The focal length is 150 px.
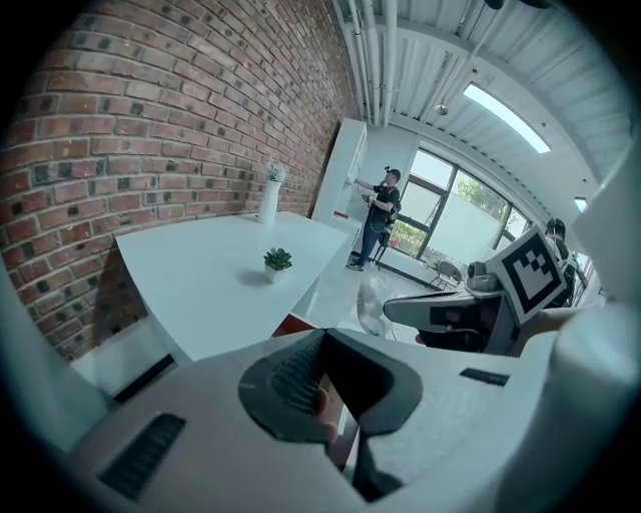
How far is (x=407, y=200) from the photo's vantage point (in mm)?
2899

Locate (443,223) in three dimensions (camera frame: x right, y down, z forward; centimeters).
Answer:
(264.4, -68.9, 277.7)

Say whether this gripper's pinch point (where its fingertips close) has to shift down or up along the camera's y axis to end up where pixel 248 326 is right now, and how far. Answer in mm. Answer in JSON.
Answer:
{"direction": "down", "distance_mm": 77}

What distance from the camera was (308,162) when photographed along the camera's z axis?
4.443 feet

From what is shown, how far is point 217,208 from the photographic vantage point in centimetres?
67.2

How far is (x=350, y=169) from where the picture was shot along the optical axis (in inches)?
64.55

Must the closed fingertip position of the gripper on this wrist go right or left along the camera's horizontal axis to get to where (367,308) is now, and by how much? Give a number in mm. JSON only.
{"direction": "right", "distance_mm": 48}

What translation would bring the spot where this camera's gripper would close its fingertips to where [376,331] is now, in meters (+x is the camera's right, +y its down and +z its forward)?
(0.061, 0.044, 0.066)

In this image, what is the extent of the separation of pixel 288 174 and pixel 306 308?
1097 millimetres

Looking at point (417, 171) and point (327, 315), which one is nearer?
point (327, 315)

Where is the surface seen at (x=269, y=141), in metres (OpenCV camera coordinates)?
(-0.323, -0.704, 0.784)

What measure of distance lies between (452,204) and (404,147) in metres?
1.60

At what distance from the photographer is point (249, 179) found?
79.1cm

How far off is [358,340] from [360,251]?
10.193 ft

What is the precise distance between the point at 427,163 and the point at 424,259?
211.1 cm

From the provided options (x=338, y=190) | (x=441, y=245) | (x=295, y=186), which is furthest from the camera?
(x=441, y=245)

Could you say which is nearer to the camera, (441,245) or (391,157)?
(391,157)

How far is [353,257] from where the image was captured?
3.07 metres

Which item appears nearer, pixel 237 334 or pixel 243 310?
pixel 237 334

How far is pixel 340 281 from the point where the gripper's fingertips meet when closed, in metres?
2.02

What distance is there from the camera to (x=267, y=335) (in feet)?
0.82

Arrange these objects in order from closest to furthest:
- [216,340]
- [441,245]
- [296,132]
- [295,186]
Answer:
1. [216,340]
2. [296,132]
3. [295,186]
4. [441,245]

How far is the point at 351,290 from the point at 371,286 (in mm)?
1867

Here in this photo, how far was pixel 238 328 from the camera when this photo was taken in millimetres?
238

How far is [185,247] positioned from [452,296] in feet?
2.04

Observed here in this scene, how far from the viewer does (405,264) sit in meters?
2.98

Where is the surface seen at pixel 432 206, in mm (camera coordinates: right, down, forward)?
(2370, -1048, 2780)
